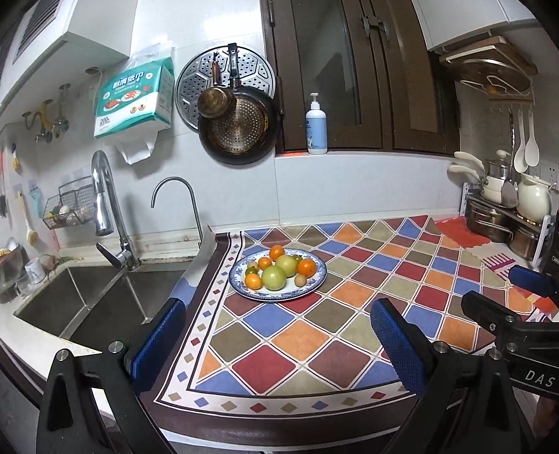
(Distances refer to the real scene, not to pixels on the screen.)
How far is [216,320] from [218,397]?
0.16 metres

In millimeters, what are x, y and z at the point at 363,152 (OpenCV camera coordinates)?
(265, -239, 651)

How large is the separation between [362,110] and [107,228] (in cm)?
78.3

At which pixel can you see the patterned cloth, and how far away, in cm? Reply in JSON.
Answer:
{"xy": [317, 331], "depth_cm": 33.2}

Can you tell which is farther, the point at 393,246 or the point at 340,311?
the point at 393,246

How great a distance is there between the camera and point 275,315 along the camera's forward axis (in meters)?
0.38

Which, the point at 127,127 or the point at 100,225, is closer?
the point at 100,225

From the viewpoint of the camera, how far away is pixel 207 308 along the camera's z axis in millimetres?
402

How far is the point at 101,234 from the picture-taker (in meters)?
0.36

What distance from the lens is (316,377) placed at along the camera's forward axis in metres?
0.25

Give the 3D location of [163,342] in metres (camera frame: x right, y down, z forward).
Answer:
(-0.050, 0.049, 0.078)

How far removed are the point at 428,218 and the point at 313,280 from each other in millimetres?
515

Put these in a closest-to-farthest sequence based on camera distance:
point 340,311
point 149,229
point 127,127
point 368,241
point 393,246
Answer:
point 340,311 → point 127,127 → point 393,246 → point 368,241 → point 149,229

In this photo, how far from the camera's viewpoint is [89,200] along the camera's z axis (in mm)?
593

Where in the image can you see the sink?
(87, 301)

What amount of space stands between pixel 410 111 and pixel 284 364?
2.783 feet

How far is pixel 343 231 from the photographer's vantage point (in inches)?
25.85

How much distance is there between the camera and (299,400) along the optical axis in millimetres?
217

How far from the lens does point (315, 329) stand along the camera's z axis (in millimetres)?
336

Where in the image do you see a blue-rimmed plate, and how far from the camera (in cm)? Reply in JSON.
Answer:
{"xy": [319, 280], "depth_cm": 44.9}
